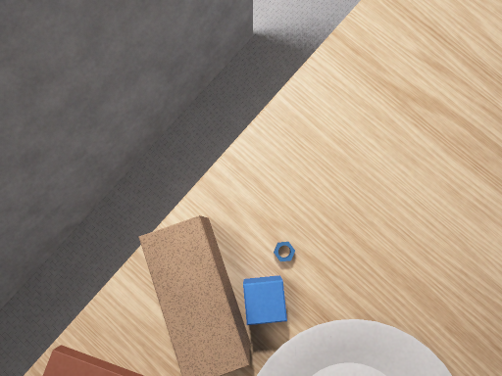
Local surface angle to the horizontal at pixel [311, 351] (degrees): 25°
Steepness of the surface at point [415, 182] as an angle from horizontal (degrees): 0°
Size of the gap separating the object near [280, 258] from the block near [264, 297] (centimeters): 1.2cm
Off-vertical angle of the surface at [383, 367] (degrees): 67°
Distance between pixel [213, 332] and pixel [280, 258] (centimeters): 8.6cm
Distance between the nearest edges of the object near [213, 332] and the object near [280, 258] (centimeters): 4.4cm
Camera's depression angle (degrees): 83°
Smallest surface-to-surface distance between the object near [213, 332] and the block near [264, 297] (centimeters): 0.5cm
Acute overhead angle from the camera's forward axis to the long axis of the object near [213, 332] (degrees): 18°
